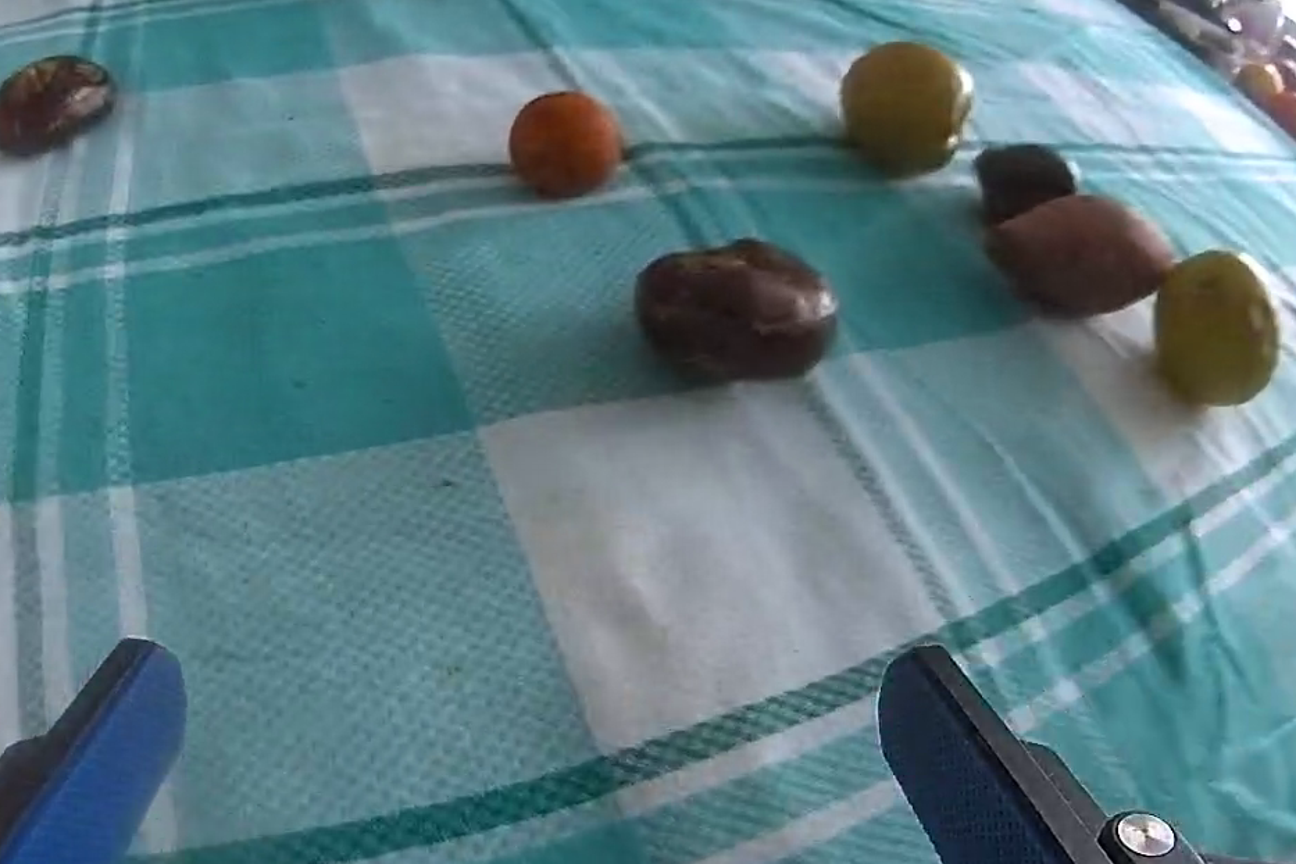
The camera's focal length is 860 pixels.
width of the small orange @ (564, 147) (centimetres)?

about 3.2 cm

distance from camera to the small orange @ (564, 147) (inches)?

about 9.2 in

